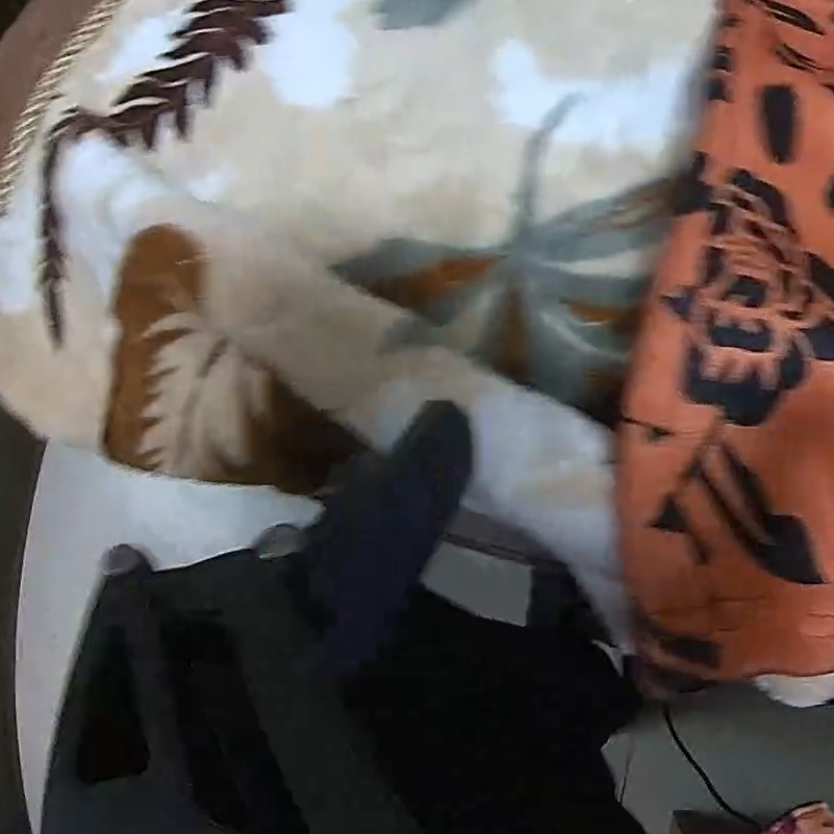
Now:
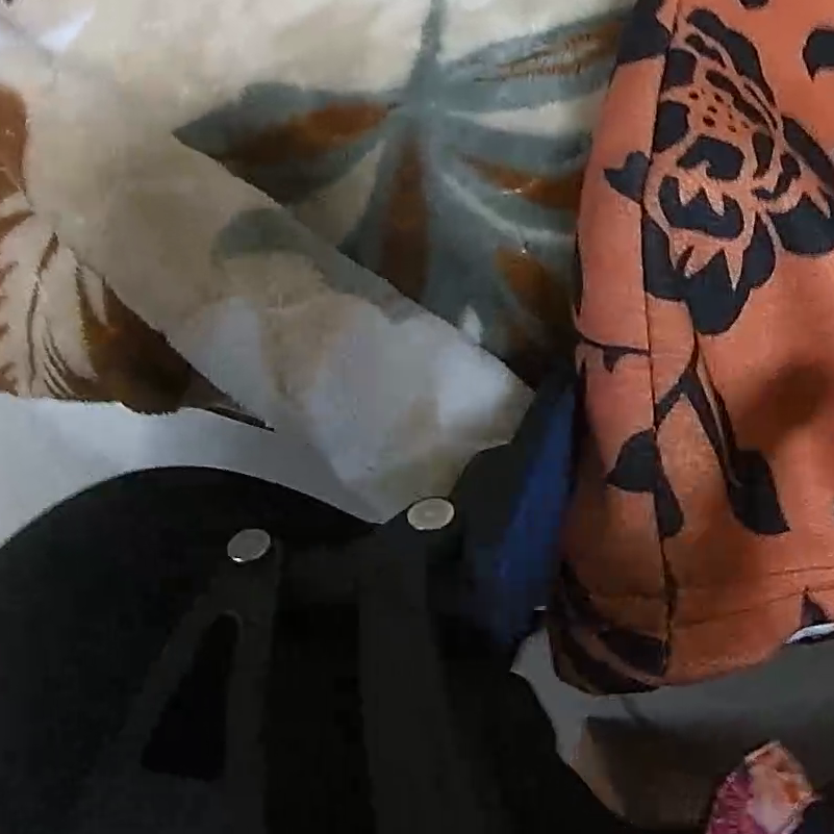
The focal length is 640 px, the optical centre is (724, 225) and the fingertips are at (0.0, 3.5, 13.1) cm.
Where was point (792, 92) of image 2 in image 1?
[814, 231]
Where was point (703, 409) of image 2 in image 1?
[744, 480]
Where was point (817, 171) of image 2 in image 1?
out of view
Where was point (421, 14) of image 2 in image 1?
[516, 185]
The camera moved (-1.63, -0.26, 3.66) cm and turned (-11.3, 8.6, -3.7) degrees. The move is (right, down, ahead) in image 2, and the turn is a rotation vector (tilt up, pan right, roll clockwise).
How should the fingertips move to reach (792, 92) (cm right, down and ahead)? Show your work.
Match in image 1: (814, 231)
Lens distortion: small
Corrected for the turn = (814, 231) rotated by (11.3, -8.6, 3.7) degrees = (721, 107)
Parallax in x = 721 − 792 = -71 px
Pixels from centre = 721 − 724 = -3 px
Depth = (focal length × move right − pixels from centre × move ahead) ÷ parallax = (640 × (-1.63) − (-3) × 3.66) ÷ (-71) = (-1043.2 − (-10.98)) ÷ (-71) = -1032.22 ÷ (-71) = 14.5 cm
Right of the camera = (x − centre x) × depth ÷ focal length = (792 − 724) × 14.5 ÷ 640 = 1.5 cm
Down from the camera = (y − centre y) × depth ÷ focal length = (92 − 225) × 14.5 ÷ 640 = -3.0 cm
Offset = (right, down, depth) − fingertips = (1.5, -3.0, 14.5) − (0.0, 3.5, 13.1) = (1.5, -6.5, 1.4) cm
Between the fingers? no
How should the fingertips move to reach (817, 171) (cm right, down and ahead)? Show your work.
Match in image 1: out of view, so can't triangulate
Depth by eye ≈ 13.7 cm
Right of the camera = (x − centre x) × depth ÷ focal length = (817 − 724) × 13.7 ÷ 640 = 2.0 cm
Down from the camera = (y − centre y) × depth ÷ focal length = (171 − 225) × 13.7 ÷ 640 = -1.2 cm
Offset = (right, down, depth) − fingertips = (2.0, -1.2, 13.7) − (0.0, 3.5, 13.1) = (2.0, -4.7, 0.6) cm
Between the fingers? no
